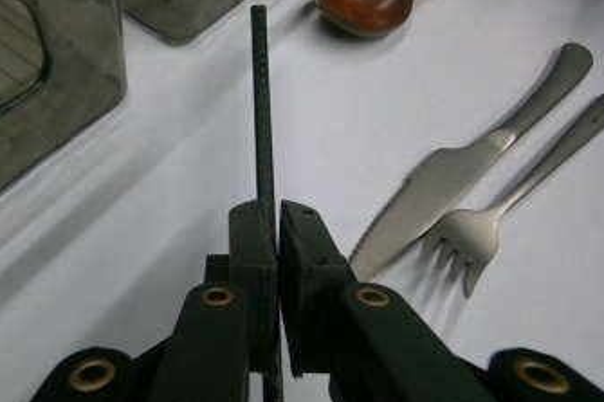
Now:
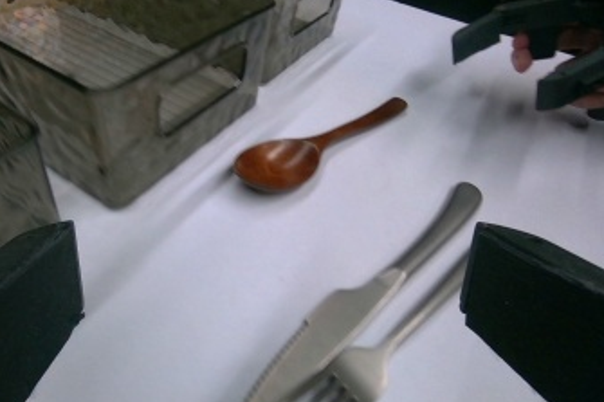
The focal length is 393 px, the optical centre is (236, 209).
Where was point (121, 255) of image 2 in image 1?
[188, 97]
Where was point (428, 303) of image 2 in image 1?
[538, 169]
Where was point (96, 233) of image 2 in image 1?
[153, 71]
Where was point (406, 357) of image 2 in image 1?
[517, 223]
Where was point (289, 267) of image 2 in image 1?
[383, 122]
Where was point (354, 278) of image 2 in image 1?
[456, 138]
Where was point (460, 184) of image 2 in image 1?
[567, 45]
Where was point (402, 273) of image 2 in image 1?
[512, 134]
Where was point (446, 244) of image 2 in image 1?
[555, 107]
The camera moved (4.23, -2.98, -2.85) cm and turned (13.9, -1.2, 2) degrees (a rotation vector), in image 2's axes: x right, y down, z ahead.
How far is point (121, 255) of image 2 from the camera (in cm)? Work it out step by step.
In image 1: (188, 97)
Lens distortion: small
Corrected for the turn = (188, 97) rotated by (-13.9, 1.2, -2) degrees = (196, 197)
Disparity in x = 196 − 121 = 75 px
Pixels from centre = 196 − 236 = -40 px
Depth = (focal length × move right − pixels from centre × move ahead) / disparity = (393 × 4.23 − (-40) × (-2.85)) / 75 = (1662.39 − 114) / 75 = 1548.39 / 75 = 20.6 cm
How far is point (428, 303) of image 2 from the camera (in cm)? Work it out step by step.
In image 1: (538, 169)
Lens distortion: small
Corrected for the turn = (538, 169) rotated by (-13.9, 1.2, -2) degrees = (552, 254)
Disparity in x = 552 − 428 = 124 px
Pixels from centre = 552 − 236 = 316 px
Depth = (focal length × move right − pixels from centre × move ahead) / disparity = (393 × 4.23 − 316 × (-2.85)) / 124 = (1662.39 − (-900.6)) / 124 = 2562.99 / 124 = 20.7 cm
